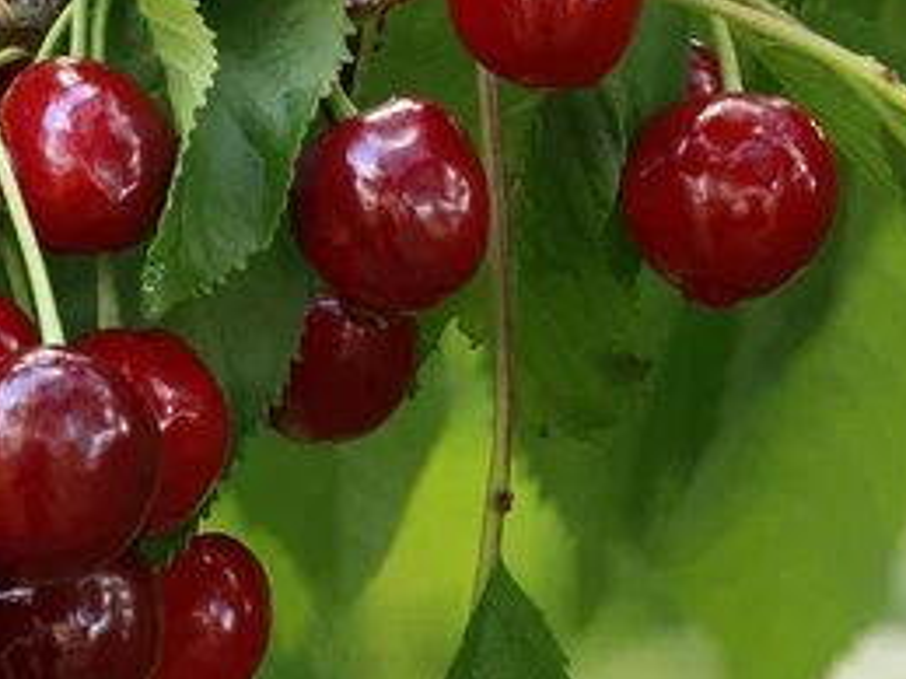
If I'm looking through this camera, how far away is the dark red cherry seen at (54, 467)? 13.8 in
